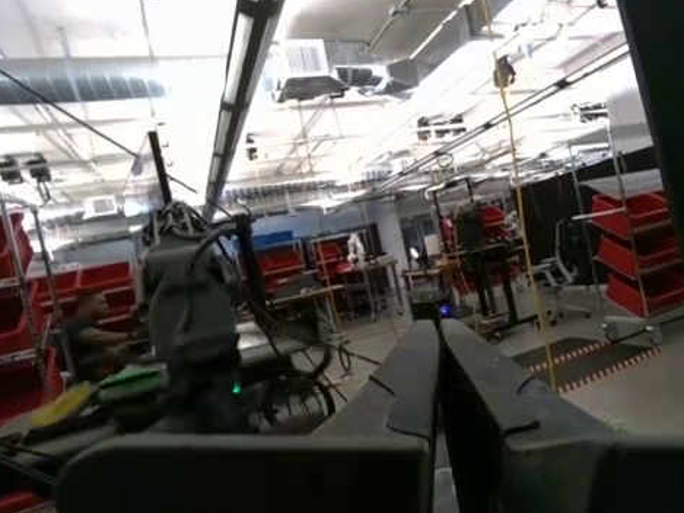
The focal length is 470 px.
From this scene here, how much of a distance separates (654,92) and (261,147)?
4.907 m

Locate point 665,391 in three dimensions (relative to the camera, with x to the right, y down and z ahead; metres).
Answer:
(2.122, 0.886, 2.871)

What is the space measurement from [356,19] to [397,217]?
2563 millimetres

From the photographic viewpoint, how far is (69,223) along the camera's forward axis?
203.06 inches

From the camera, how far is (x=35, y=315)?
280.1 cm

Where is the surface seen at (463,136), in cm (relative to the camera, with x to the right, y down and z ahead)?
(141.3, -139.5, 541.1)

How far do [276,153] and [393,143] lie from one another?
136.0 centimetres

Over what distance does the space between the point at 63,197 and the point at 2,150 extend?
2.165 ft

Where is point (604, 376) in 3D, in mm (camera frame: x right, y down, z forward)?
(1976, 907, 3357)

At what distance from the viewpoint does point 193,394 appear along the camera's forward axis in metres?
0.392

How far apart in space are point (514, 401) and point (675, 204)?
116.4 cm

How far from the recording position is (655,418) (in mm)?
2575

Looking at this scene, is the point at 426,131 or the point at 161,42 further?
the point at 426,131

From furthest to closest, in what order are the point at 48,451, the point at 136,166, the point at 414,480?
the point at 136,166
the point at 48,451
the point at 414,480

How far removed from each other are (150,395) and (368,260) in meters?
4.702

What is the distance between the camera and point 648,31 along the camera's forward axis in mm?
929

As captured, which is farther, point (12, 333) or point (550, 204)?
point (550, 204)

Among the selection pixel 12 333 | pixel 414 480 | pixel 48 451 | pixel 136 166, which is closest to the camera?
pixel 414 480

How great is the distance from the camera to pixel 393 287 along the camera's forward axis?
5.847 metres

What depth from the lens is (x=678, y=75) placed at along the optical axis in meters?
0.903

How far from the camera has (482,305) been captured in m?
5.476

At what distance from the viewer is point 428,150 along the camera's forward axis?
563.0 cm

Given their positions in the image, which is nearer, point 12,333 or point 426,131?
point 12,333
